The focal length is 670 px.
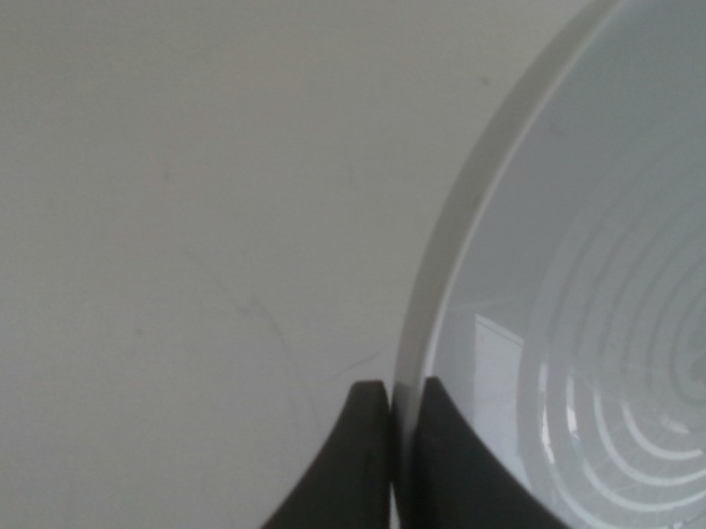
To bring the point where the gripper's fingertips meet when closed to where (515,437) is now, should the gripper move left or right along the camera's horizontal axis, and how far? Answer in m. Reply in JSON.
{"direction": "right", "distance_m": 0.027}

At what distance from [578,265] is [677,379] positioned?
0.05 meters

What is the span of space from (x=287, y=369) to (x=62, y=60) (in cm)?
11.0

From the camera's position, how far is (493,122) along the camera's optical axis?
217 mm

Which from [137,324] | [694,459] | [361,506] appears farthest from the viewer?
[137,324]

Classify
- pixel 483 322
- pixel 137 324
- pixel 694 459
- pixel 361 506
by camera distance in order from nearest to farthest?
1. pixel 361 506
2. pixel 483 322
3. pixel 694 459
4. pixel 137 324

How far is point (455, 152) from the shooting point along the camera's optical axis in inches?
8.52

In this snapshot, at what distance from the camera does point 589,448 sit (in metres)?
0.16

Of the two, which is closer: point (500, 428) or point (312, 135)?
point (500, 428)

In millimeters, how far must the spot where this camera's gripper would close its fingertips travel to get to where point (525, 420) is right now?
41

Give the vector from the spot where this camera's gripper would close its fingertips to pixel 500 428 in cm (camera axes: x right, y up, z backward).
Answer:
(2.3, -0.5, -2.5)

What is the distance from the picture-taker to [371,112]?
208mm

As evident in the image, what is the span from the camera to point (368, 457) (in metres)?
0.09

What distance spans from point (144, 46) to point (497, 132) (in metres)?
0.11

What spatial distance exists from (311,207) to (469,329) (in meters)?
0.09

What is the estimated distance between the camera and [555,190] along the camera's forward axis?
0.14 m

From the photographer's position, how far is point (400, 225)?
21.6 cm

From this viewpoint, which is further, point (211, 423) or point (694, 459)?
point (211, 423)

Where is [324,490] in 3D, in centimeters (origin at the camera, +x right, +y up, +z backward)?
(-0.3, -2.8, -8.2)

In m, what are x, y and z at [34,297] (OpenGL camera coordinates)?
(-0.090, -0.009, -0.194)

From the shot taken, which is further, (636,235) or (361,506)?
(636,235)

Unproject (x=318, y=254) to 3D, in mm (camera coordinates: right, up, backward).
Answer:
(-11, 3, -210)

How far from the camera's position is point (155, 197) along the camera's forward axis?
0.648 feet

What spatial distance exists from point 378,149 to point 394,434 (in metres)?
0.12

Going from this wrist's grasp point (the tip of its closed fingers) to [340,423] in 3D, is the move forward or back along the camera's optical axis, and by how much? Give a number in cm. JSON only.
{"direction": "back", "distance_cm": 2.0}

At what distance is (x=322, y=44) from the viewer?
0.661 feet

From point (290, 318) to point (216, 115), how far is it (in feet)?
0.21
